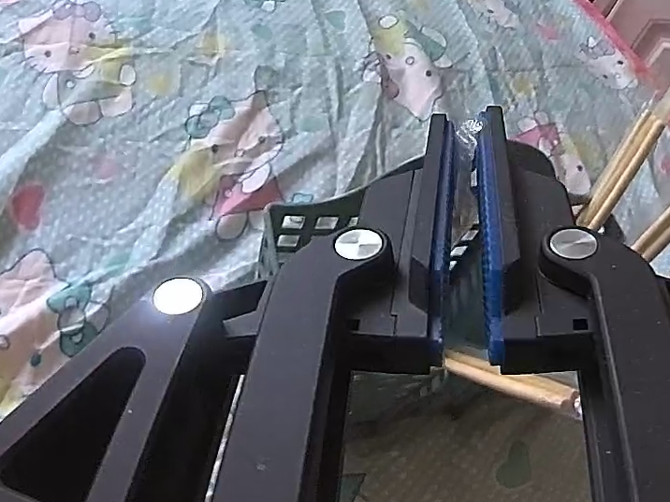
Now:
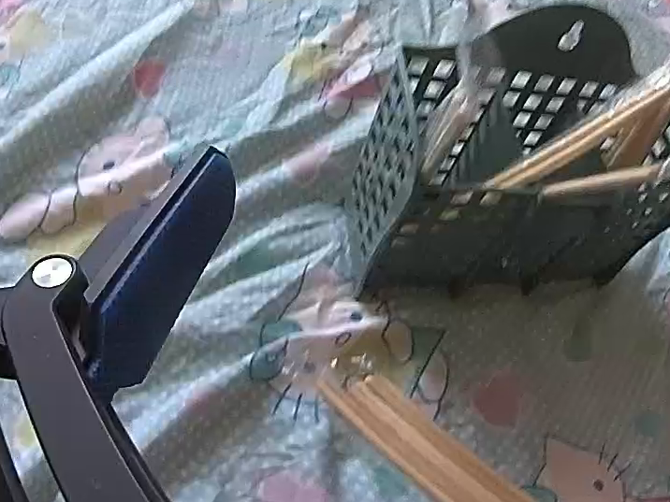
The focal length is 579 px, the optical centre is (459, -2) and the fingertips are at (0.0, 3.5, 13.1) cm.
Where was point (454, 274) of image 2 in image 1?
[371, 418]
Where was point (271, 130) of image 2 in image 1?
[159, 262]
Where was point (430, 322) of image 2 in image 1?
[349, 469]
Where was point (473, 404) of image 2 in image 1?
out of view
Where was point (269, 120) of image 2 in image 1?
[156, 249]
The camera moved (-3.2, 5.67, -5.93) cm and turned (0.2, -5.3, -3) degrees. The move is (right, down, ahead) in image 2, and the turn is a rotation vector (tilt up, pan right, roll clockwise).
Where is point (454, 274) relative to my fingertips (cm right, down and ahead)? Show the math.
Match in image 1: (371, 418)
Lens distortion: too large to triangulate
Depth by eye ≈ 29.2 cm
Right of the camera ≈ -0.3 cm
Down from the camera ≈ 15.1 cm
From the fingertips = (right, down, depth) − fingertips = (-0.3, 15.1, 29.2) − (0.0, 3.5, 13.1) = (-0.3, 11.6, 16.1) cm
Is that point where the fingertips would close? no
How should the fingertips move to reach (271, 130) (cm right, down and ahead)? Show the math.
Match in image 1: (159, 262)
Lens distortion: too large to triangulate
Depth by eye ≈ 33.2 cm
Right of the camera ≈ -11.4 cm
Down from the camera ≈ 8.0 cm
From the fingertips = (right, down, depth) − fingertips = (-11.4, 8.0, 33.2) − (0.0, 3.5, 13.1) = (-11.4, 4.5, 20.1) cm
Is that point where the fingertips would close? no
